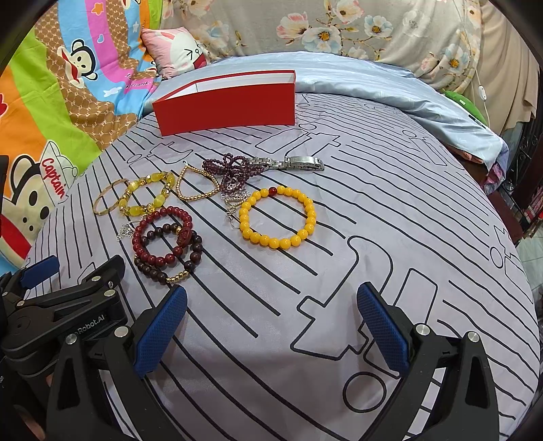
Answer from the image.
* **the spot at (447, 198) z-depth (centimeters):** 17.0
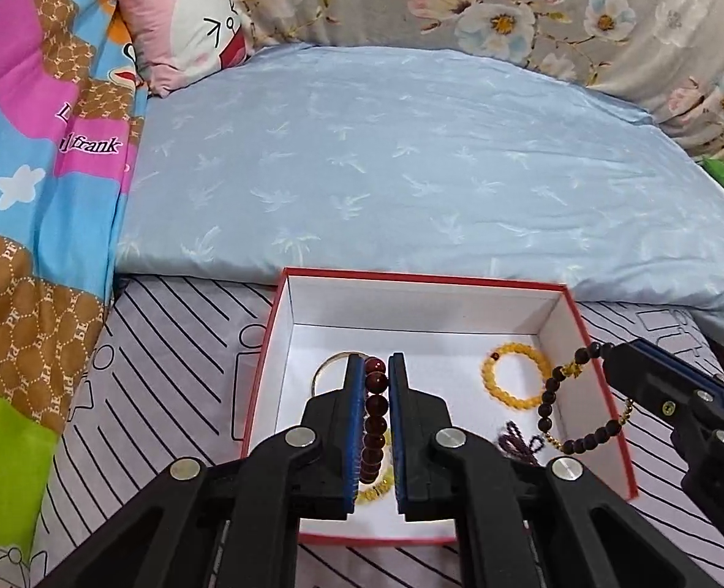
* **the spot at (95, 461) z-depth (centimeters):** 20.7
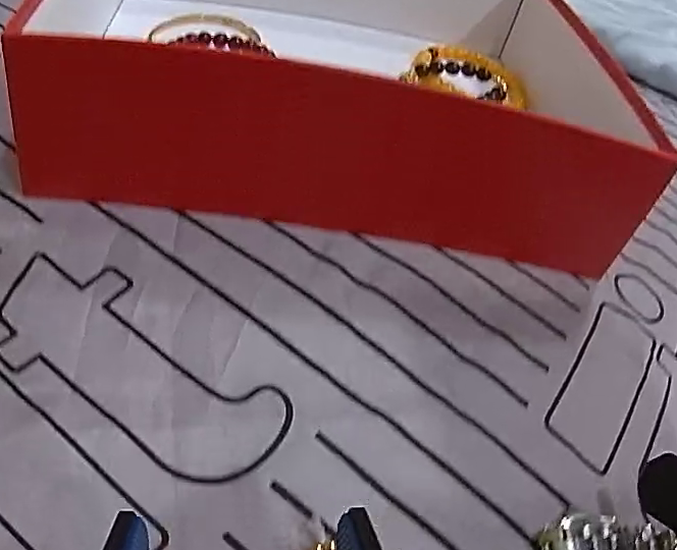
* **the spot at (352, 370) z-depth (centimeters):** 18.4
